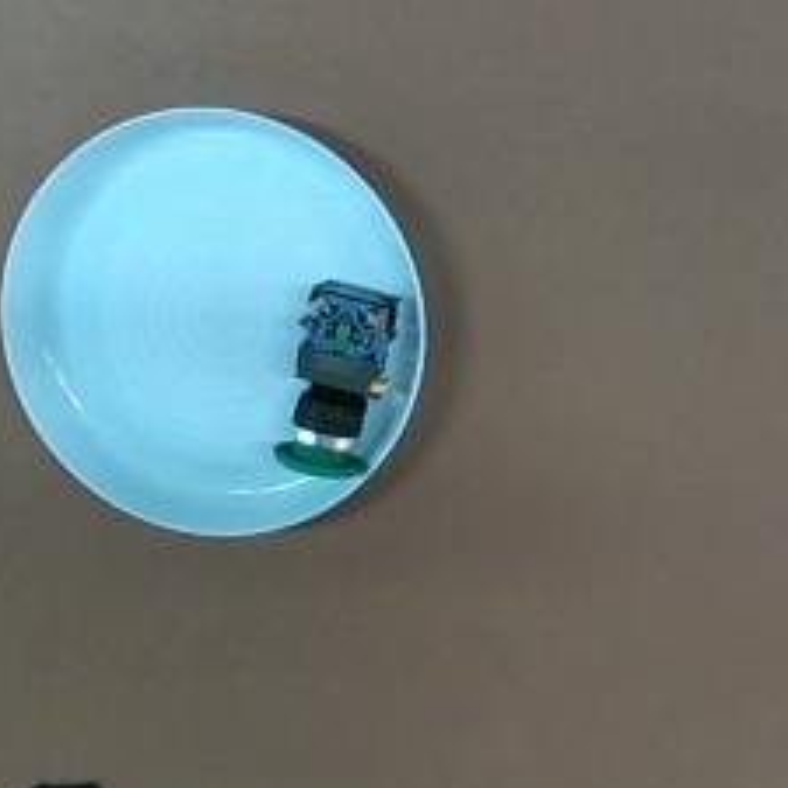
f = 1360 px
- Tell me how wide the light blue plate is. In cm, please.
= 18.1
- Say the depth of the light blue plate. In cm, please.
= 58.4
